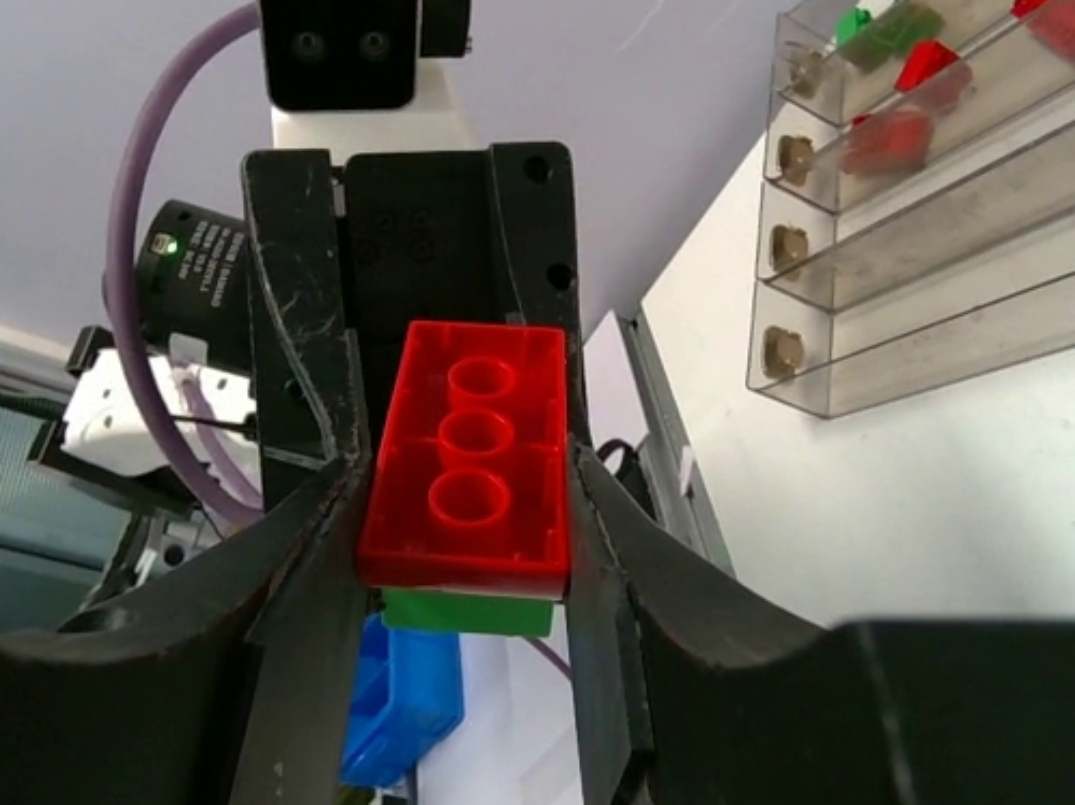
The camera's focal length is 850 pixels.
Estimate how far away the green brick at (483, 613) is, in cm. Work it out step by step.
True size ≈ 2.8 cm
Opposite edges: (387, 607), (553, 619)
Size in pixels = √((553 - 387)² + (619 - 607)²) = 166 px
Distance = focal length × true size / size in pixels = 850 × 2.8 / 166 = 14.3 cm
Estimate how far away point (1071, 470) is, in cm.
39.2
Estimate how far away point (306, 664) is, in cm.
9.1
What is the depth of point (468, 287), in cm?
22.9
